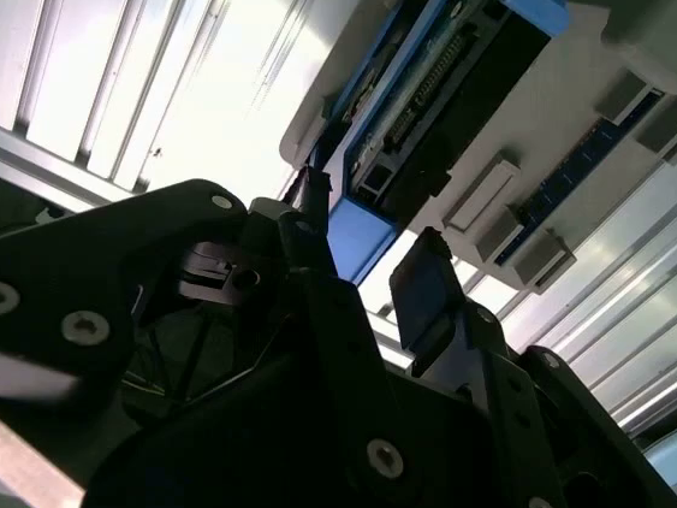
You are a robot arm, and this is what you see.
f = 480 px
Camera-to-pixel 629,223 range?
32.9 cm, roughly.
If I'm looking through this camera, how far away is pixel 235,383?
The camera is 7.7 cm from pixel 235,383.
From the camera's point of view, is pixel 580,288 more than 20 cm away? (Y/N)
Y
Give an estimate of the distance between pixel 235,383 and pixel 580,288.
34.5 cm or so.
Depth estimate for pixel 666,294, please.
I'd say 36.0 cm.
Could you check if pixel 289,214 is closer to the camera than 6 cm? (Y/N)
N
